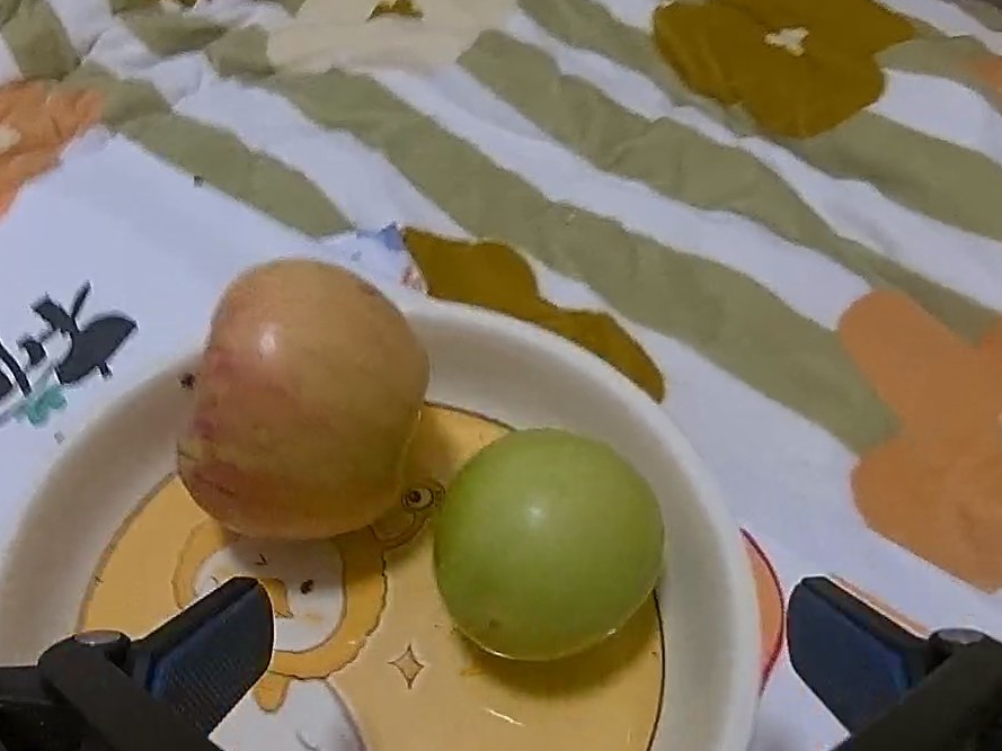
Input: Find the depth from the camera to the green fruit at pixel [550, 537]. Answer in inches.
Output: ~7 in
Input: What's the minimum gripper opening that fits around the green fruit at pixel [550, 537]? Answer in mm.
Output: ~54 mm
